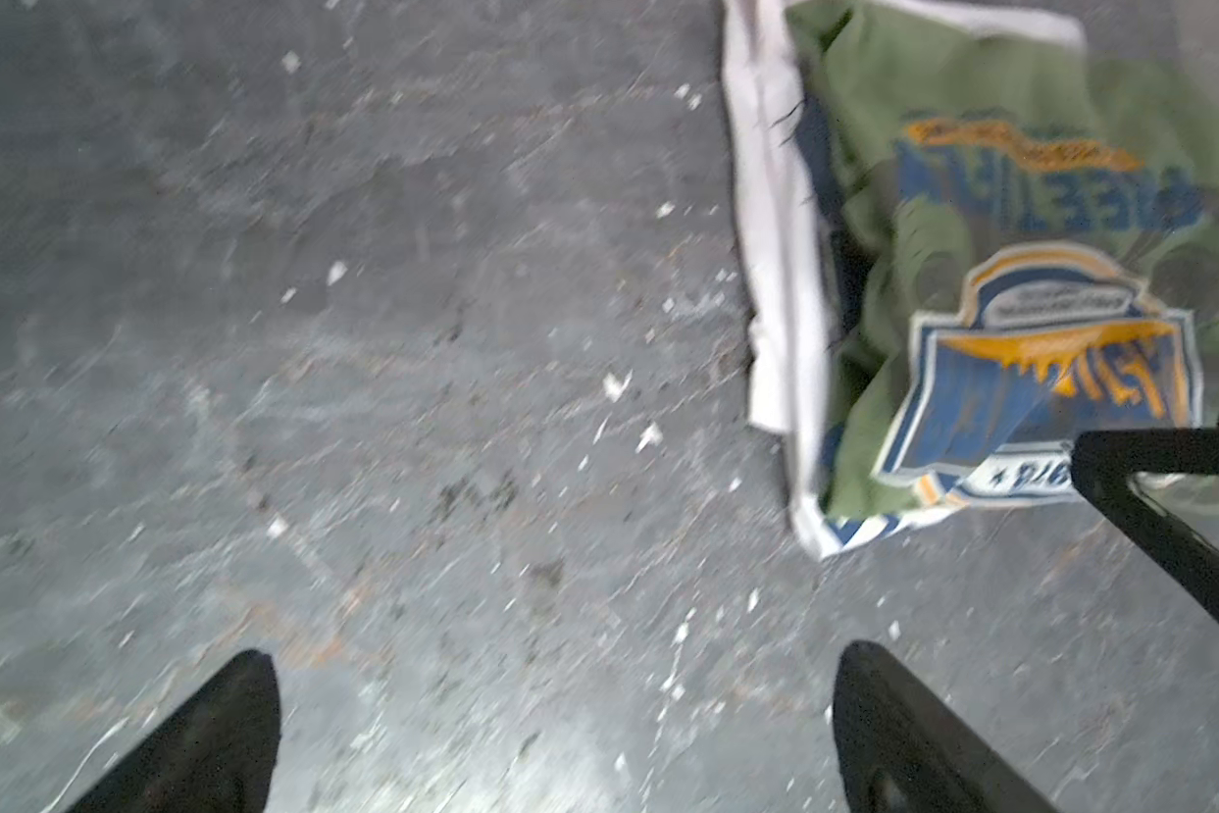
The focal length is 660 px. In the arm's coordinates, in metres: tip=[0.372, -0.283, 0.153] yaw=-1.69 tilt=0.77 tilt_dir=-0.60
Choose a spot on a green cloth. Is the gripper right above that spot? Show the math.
Green cloth: at (1041, 174)
Going straight down, the gripper lands at: (378, 576)
Error right in the picture: about 0.257 m
Error up in the picture: about 0.148 m
Picture right, in the arm's axes = (cos(yaw), sin(yaw)) = (cos(-1.69), sin(-1.69)) = (-0.119, -0.993)
Picture up, in the arm's axes = (-sin(yaw), cos(yaw)) = (0.993, -0.119)
Move = error right * picture right + error up * picture up = 0.257 * (-0.119, -0.993) + 0.148 * (0.993, -0.119) = (0.116, -0.273) m
Target = tip + move = (0.372, -0.283) + (0.116, -0.273) = (0.488, -0.556) m
Length of the move = sqrt(0.116^2 + (-0.273)^2) = 0.297 m
Lined up (within 0.02 m)? 0.297 >= 0.02, so no
